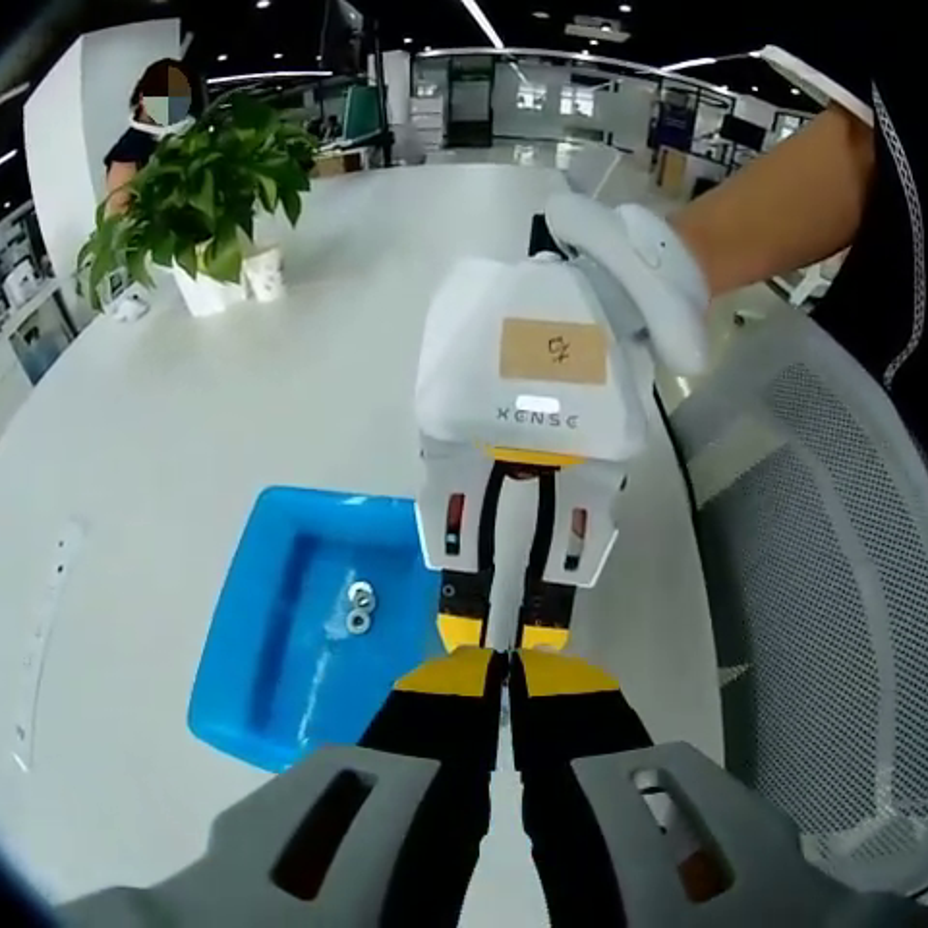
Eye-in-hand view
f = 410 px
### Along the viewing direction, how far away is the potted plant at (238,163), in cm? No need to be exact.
32 cm.

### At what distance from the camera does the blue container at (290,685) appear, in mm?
200 mm.

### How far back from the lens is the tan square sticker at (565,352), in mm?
93 mm.

